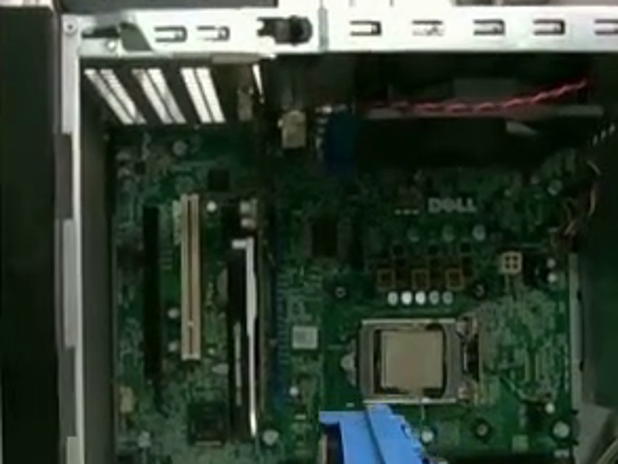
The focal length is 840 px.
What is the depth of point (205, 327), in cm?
44.0
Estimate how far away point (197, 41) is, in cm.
29.3
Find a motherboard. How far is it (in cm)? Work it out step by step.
Position in the image: (292, 285)
Edge pixels: (115, 341), (568, 345)
Size in the image = √((568 - 115)² + (345 - 341)²) = 453 px
Physical size ≈ 24.3 cm
Distance from the camera = focal length · physical size / size in the image = 840 · 24.3 / 453 = 45.1 cm
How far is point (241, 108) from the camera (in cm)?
38.0
